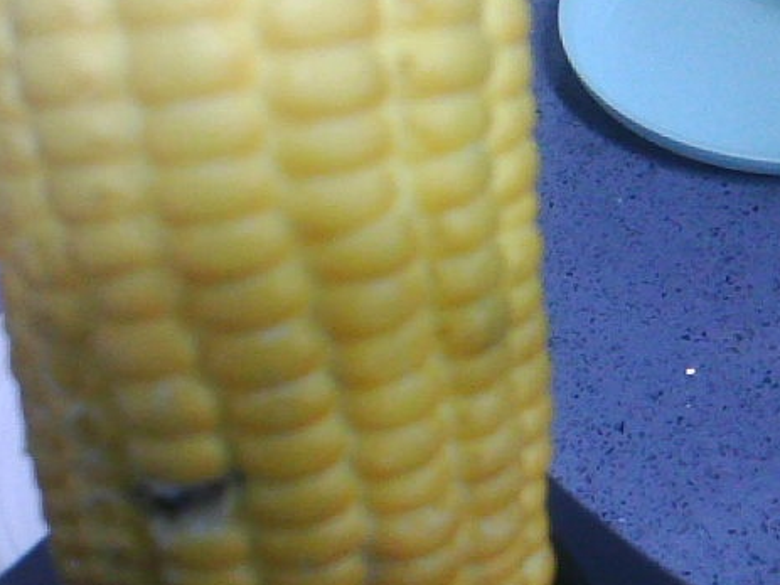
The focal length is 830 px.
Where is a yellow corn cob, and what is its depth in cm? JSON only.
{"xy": [251, 134], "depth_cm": 5.8}
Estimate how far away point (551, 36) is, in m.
0.428
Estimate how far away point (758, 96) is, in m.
0.373
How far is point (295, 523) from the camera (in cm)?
6.7
